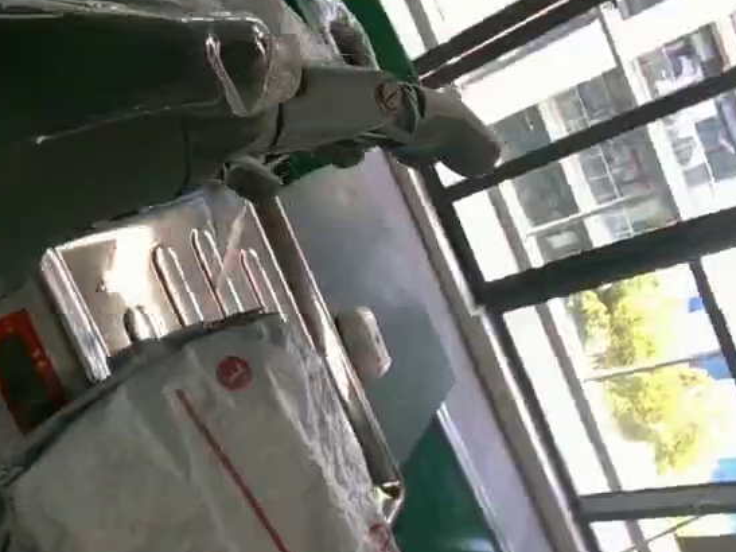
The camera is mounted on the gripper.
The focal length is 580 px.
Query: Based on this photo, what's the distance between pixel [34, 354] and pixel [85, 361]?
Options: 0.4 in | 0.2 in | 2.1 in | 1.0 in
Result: 1.0 in
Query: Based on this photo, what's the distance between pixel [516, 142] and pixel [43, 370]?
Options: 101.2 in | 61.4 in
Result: 101.2 in
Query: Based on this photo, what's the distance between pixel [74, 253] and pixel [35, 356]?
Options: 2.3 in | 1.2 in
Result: 2.3 in
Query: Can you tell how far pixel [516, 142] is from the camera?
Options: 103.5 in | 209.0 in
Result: 103.5 in
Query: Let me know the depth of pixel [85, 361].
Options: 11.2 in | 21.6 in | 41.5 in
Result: 11.2 in
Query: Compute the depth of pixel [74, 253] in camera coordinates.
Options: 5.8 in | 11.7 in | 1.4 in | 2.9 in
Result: 11.7 in
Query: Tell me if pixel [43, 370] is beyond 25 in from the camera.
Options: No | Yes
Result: No
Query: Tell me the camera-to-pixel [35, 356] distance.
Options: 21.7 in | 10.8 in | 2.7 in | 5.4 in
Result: 10.8 in
